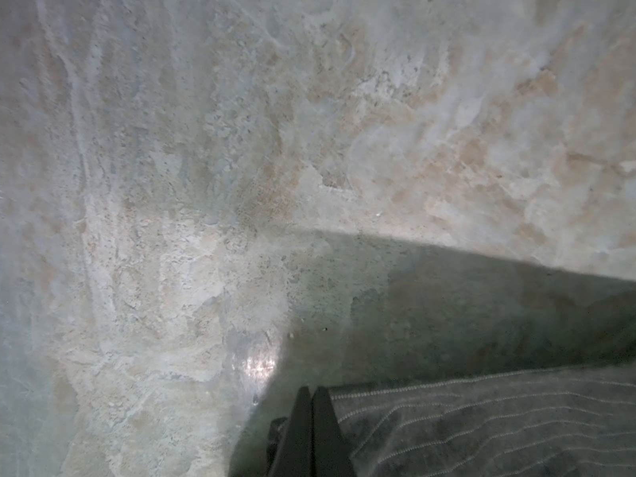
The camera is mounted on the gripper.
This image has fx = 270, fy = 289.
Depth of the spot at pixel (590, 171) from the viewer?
Maybe 13.4 cm.
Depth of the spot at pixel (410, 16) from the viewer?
Maybe 12.1 cm.
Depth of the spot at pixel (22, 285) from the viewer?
Maybe 14.1 cm.
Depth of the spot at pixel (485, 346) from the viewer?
Maybe 15.1 cm.
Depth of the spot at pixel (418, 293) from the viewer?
Maybe 14.4 cm.
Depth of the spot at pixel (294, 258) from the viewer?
Maybe 14.0 cm.
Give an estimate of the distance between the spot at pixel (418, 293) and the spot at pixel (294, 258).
6.9 cm or so.
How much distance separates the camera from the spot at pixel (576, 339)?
15.1 cm or so.
